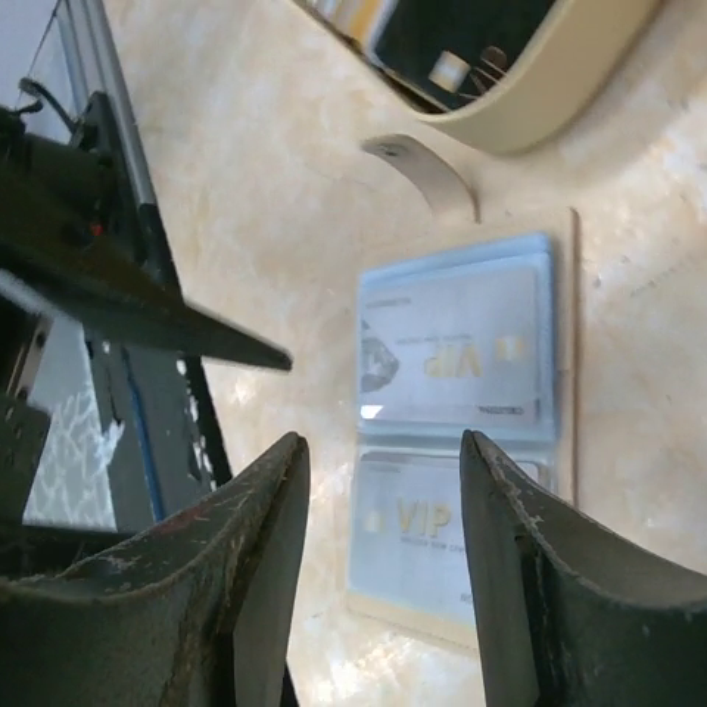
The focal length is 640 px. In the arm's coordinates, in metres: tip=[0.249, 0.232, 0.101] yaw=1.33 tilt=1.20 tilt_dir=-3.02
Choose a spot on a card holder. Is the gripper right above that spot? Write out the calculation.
Card holder: pixel (461, 385)
Going straight down, the gripper lands at: (560, 457)
Offset right in the image: about -0.036 m
Offset up in the image: about 0.027 m
Image right, in the arm's axes = (cos(yaw), sin(yaw)) = (cos(1.33), sin(1.33)) = (0.238, 0.971)
Image up, in the arm's axes = (-sin(yaw), cos(yaw)) = (-0.971, 0.238)
Move = offset right * image right + offset up * image up = -0.036 * (0.238, 0.971) + 0.027 * (-0.971, 0.238) = (-0.035, -0.029) m
Target = tip + move = (0.249, 0.232) + (-0.035, -0.029) = (0.214, 0.203) m
Distance to move = sqrt((-0.035)^2 + (-0.029)^2) = 0.045 m
Lined up (within 0.02 m)? 0.045 >= 0.02, so no
